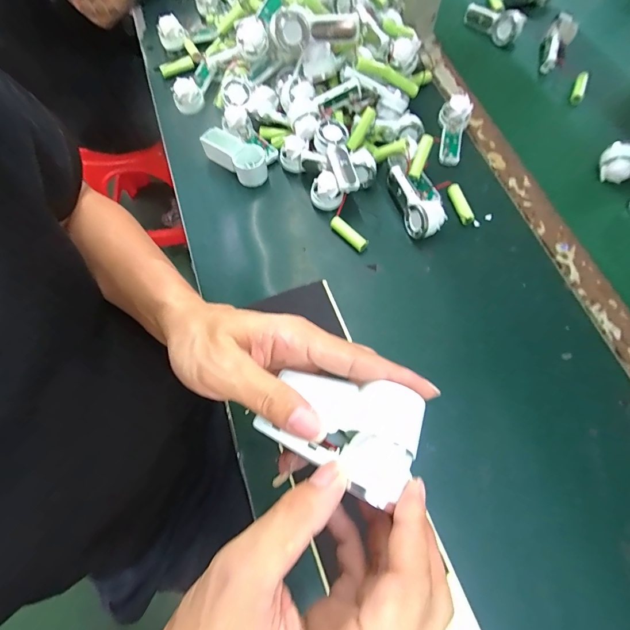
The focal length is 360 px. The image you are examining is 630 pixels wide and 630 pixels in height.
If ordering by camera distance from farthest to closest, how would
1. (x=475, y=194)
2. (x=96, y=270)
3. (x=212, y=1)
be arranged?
1. (x=212, y=1)
2. (x=475, y=194)
3. (x=96, y=270)

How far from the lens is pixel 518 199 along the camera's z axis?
45.5 centimetres

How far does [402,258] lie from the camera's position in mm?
428

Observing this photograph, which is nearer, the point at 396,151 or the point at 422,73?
the point at 396,151

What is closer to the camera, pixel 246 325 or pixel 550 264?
pixel 246 325

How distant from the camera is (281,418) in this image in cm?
19.7

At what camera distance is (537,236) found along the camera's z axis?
0.43 metres

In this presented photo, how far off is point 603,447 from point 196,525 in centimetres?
45.7

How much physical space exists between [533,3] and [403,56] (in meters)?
0.35

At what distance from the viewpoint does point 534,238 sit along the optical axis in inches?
16.97

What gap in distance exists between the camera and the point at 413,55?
1.568 feet

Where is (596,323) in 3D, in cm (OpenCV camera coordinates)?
(30.8, 0.9, 39.0)

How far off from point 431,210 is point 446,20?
0.55m

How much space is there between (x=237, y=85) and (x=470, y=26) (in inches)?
18.02

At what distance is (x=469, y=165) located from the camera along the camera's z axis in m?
0.49

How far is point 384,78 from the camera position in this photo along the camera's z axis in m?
0.48

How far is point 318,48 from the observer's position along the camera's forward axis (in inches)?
17.09

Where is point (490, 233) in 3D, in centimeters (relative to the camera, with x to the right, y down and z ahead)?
(21.7, -10.1, 44.0)

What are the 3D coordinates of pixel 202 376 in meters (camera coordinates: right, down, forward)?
(-0.064, 0.034, 0.200)

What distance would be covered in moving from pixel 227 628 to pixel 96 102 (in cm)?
104.2

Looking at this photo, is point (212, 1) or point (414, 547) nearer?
point (414, 547)

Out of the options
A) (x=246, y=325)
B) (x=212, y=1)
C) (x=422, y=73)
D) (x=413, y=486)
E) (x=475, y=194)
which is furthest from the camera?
(x=212, y=1)

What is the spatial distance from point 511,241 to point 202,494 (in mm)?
492
